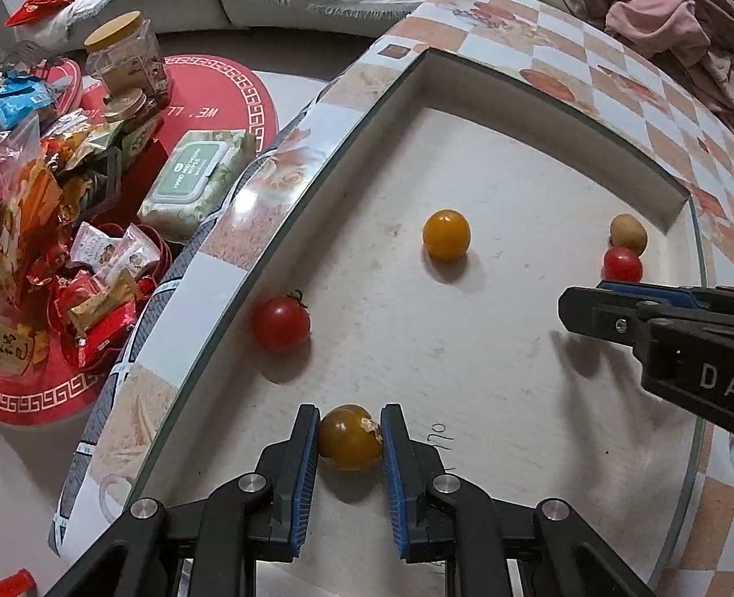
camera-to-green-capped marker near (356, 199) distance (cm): No green-capped marker visible.
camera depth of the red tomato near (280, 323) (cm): 12.8
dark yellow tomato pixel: (350, 436)
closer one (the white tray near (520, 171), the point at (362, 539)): point at (362, 539)
